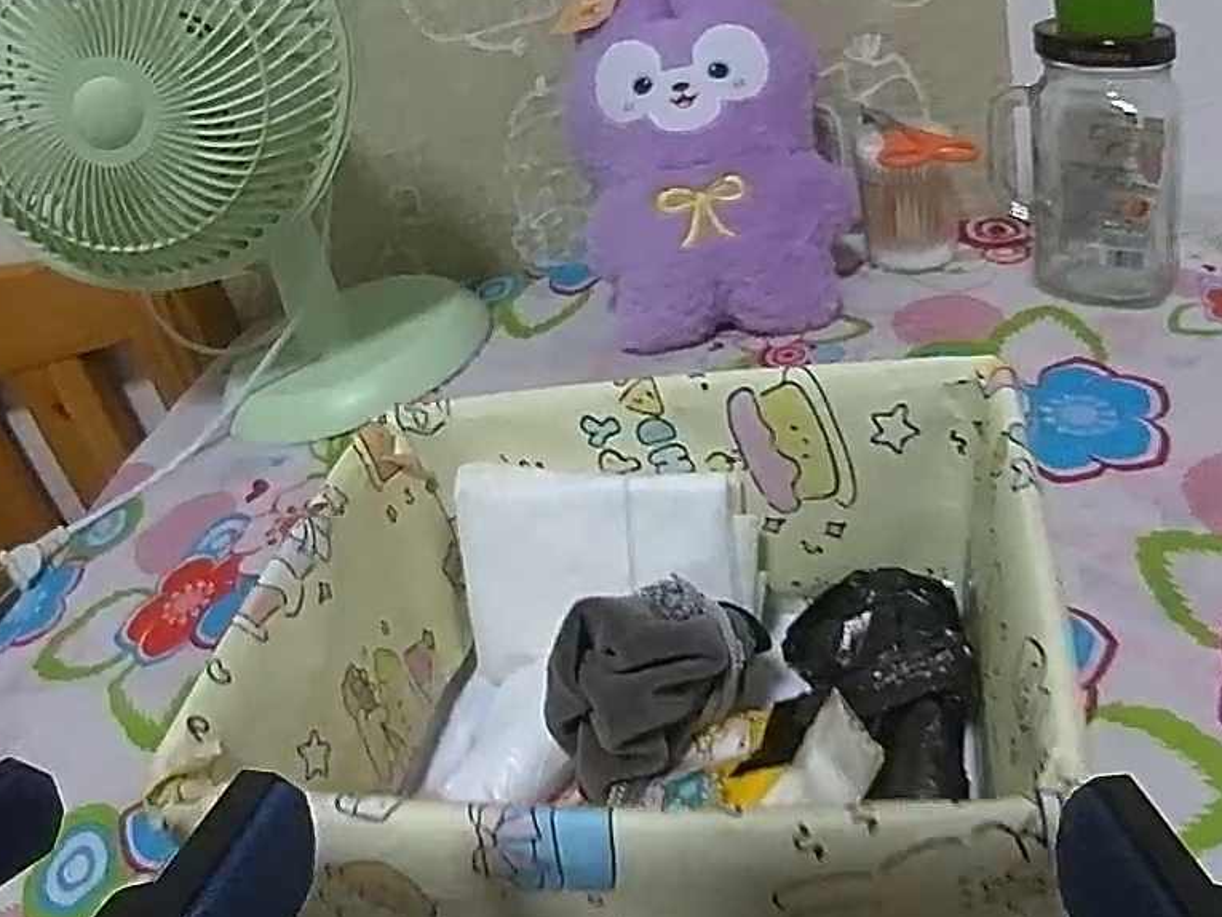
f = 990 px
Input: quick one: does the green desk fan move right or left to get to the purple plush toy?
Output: right
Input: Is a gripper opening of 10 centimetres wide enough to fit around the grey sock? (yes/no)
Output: yes
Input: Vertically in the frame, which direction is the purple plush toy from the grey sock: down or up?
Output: up
